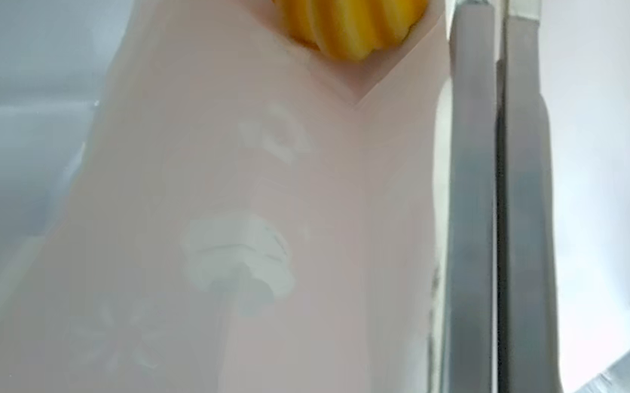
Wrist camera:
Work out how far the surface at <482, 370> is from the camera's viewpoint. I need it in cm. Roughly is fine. Approximately 7 centimetres.
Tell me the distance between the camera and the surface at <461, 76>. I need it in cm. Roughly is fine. Approximately 9 centimetres.
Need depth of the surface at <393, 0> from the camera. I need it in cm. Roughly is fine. Approximately 28 centimetres.
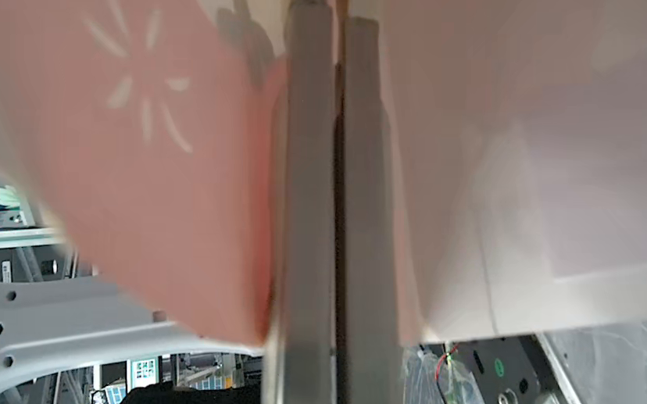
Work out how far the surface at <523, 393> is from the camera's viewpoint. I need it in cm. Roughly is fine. Approximately 33 centimetres.
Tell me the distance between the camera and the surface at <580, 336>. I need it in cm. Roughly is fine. Approximately 29 centimetres.
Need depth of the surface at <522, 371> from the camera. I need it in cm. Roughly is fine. Approximately 33 centimetres.
